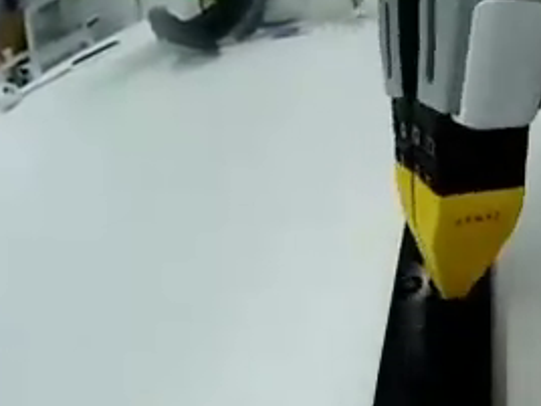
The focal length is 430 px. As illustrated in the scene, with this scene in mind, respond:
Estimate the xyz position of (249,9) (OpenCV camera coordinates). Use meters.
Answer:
(-0.048, -0.270, 0.570)

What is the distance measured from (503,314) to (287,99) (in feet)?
0.89

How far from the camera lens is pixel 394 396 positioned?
121 mm

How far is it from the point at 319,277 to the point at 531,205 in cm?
11.6

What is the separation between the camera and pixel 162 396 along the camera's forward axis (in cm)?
16.3

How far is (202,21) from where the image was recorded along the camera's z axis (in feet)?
1.88

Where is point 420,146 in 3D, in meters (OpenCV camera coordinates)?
(0.041, -0.016, 0.113)

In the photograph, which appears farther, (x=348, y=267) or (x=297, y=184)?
(x=297, y=184)

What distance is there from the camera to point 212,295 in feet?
0.66

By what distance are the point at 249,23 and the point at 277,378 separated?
52.6 centimetres

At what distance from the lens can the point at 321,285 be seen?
18.7cm

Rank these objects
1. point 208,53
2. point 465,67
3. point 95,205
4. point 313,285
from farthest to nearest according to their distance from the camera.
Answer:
point 208,53, point 95,205, point 313,285, point 465,67

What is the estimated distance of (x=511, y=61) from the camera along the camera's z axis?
0.08m

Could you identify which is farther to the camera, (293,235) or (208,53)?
(208,53)

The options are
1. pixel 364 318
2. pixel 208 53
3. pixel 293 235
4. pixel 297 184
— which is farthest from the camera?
pixel 208 53

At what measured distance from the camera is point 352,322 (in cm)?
16.7

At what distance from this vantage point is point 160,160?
0.33m

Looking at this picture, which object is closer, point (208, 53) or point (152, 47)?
point (208, 53)

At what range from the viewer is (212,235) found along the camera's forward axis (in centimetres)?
23.7

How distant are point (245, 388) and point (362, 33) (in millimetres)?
461

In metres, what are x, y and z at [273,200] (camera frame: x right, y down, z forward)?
(0.002, -0.001, 0.248)

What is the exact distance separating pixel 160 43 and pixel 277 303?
27.07 inches
